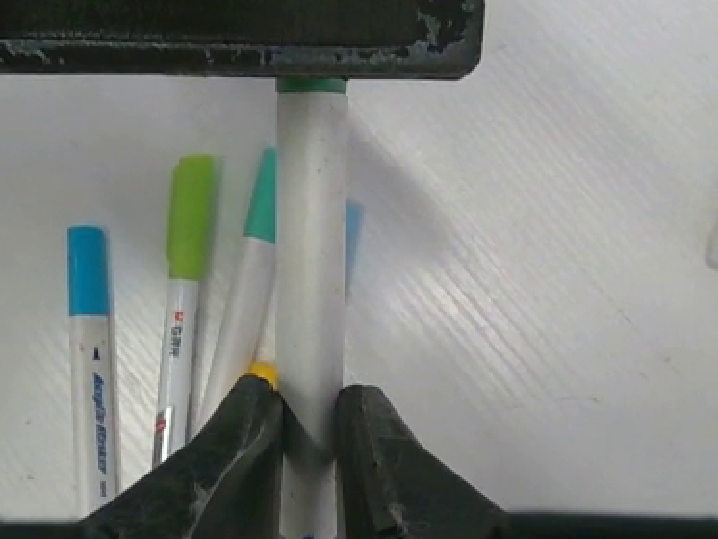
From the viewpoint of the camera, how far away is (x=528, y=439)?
239 millimetres

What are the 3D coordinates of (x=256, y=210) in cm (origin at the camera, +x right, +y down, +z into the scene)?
(-3.4, -1.9, 24.8)

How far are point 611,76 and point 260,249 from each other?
0.127 metres

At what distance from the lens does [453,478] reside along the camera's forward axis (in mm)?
93

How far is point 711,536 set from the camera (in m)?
0.034

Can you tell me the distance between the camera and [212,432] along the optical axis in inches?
4.26

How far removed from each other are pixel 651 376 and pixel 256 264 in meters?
0.130

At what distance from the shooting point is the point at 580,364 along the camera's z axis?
0.790ft

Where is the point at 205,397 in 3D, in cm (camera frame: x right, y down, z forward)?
(-5.1, 4.2, 24.5)

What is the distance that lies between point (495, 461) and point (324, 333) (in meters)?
0.123

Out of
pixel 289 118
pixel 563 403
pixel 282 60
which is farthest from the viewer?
pixel 563 403

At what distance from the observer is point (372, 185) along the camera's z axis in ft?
0.829

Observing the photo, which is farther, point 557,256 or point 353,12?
point 557,256

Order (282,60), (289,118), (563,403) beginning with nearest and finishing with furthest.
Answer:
(282,60) → (289,118) → (563,403)

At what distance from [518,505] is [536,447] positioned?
0.062 ft

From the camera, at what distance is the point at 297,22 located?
0.106 m

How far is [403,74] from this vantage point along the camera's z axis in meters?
0.112

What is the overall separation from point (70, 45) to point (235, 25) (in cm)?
2.2

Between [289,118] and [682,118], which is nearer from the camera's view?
[289,118]

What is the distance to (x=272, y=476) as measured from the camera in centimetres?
10.6

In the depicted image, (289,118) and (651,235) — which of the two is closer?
(289,118)

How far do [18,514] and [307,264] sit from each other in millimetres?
180

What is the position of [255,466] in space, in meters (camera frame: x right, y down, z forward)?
(-0.013, 0.026, 0.096)
